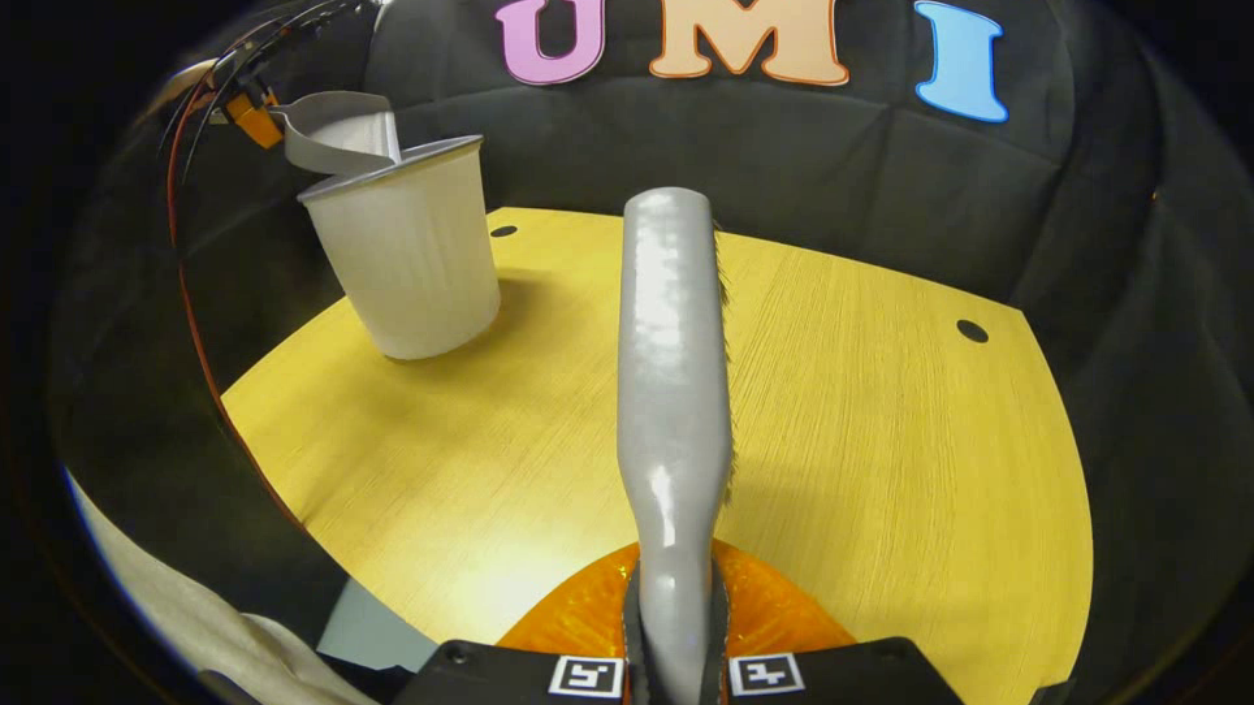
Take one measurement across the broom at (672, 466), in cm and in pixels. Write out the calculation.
True size ~ 3.1 cm
Edges: (619, 466), (730, 466)
Size in the image = 730 - 619 = 111 px
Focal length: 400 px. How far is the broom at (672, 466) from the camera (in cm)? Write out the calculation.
Distance = focal length * true size / size in the image = 400 * 3.1 / 111 = 11.2 cm
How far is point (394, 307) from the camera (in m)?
0.256
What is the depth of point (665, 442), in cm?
10.8
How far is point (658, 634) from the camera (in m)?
0.087
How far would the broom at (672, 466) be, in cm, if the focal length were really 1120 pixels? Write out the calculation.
Distance = focal length * true size / size in the image = 1120 * 3.1 / 111 = 31.3 cm
